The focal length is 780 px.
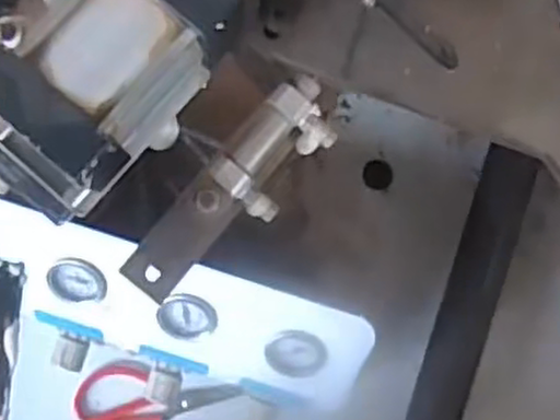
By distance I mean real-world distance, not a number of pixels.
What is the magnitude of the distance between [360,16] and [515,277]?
1.376 ft

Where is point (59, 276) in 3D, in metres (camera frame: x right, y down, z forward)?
(-0.174, 0.052, 0.609)

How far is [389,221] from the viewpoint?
0.786m

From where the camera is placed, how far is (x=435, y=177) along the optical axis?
0.778 m

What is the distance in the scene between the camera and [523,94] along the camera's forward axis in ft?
1.540

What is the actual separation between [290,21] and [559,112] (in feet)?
0.548

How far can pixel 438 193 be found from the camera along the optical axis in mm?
779

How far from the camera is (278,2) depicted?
0.451 metres

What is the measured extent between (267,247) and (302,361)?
17.8 centimetres

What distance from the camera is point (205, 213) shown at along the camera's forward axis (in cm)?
46.0

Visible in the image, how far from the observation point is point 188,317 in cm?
61.9

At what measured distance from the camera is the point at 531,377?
0.791 meters

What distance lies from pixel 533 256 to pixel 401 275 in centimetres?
12.8

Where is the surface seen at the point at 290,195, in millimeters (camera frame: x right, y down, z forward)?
(9, -15, 773)

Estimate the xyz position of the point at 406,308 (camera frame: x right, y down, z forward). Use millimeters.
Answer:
(123, 97, 785)

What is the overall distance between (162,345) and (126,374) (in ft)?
0.416

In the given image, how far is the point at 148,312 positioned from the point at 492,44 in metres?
0.342

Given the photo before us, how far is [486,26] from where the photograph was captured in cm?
46.7
